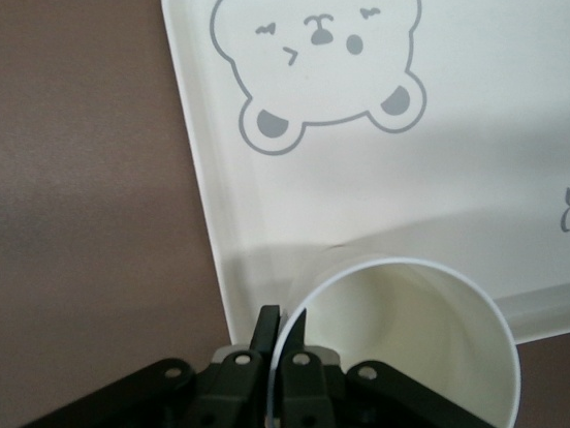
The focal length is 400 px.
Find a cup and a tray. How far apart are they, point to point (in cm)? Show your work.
Cup: pixel (408, 312), depth ≈ 19.4 cm
Tray: pixel (421, 99), depth ≈ 20.1 cm
Gap in the image plane ≈ 10.5 cm
Depth gap = 20.1 − 19.4 = 0.7 cm
Distance = √(gap in the image plane² + depth gap²) = √(10.5² + 0.7²) = 10.5 cm
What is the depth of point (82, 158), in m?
0.19
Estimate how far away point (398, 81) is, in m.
0.20
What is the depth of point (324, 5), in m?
0.19
